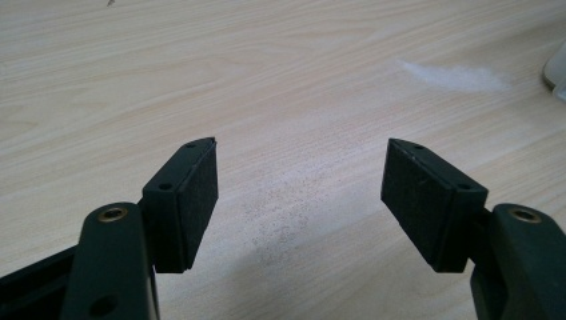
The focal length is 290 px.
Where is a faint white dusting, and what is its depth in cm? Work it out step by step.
Pixel: (465, 79)
Edge pixels: (414, 75), (507, 82)
Size in pixels = √((507 − 414)² + (82 − 75)²) = 93 px
Real size ≈ 5.9 cm
Depth = focal length × real size ÷ size in pixels = 290 × 5.9 ÷ 93 = 18.4 cm
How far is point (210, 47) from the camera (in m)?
0.218
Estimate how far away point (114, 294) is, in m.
0.049
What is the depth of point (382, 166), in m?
0.152
